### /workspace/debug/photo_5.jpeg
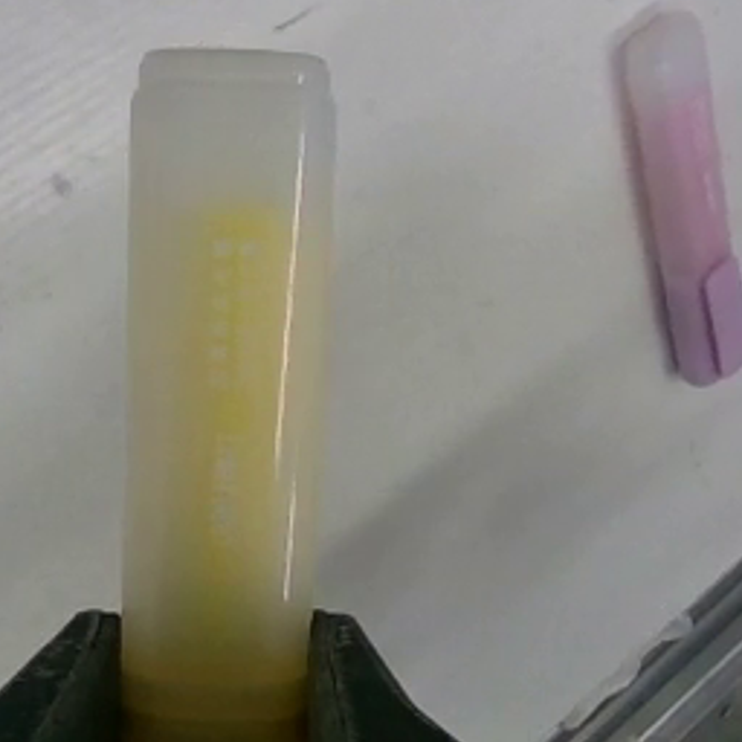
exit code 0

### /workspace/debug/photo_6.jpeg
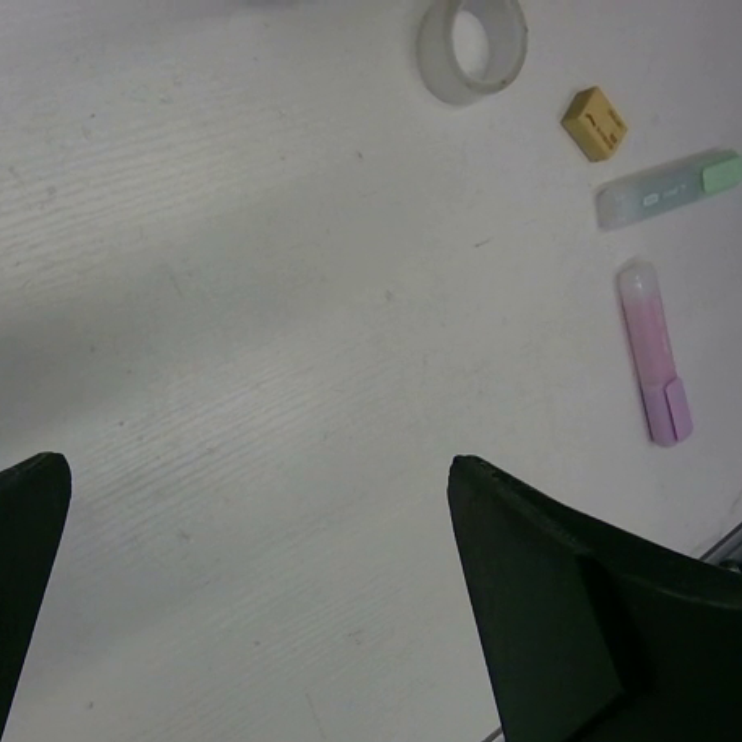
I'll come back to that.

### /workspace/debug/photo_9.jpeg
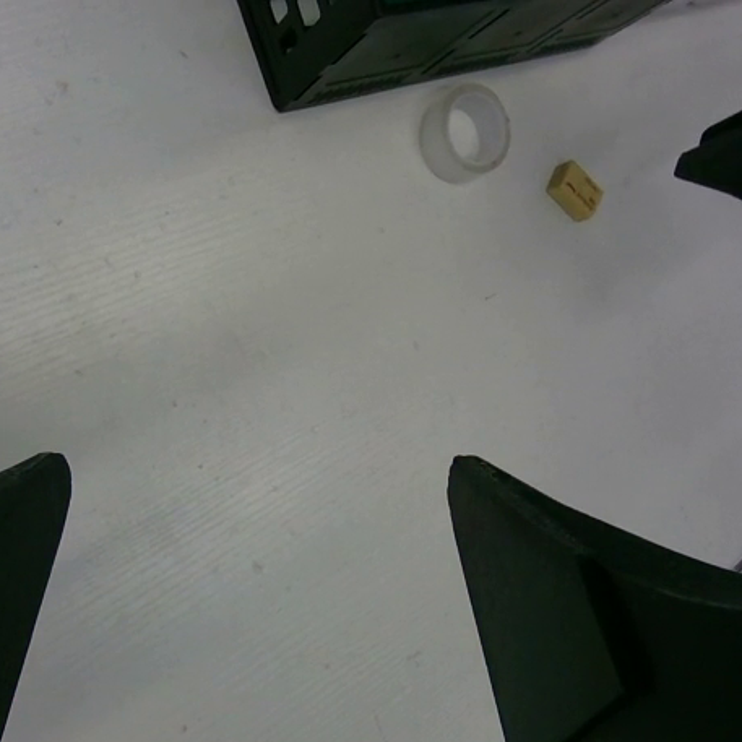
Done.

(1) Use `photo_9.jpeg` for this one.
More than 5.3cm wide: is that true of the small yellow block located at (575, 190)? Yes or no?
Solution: no
